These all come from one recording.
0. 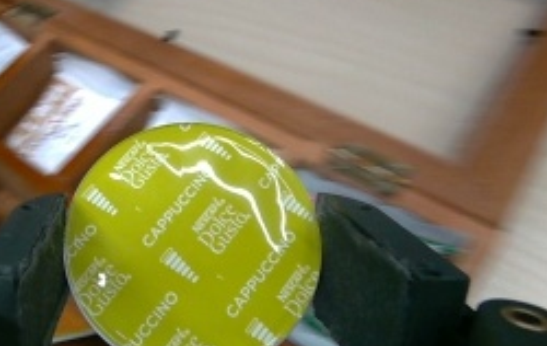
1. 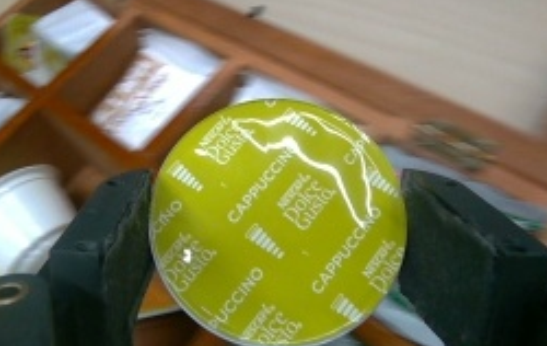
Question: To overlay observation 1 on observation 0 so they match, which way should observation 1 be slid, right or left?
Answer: Left

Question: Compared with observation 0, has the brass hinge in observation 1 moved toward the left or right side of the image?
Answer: Right

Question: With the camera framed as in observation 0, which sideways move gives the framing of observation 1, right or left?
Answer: Left

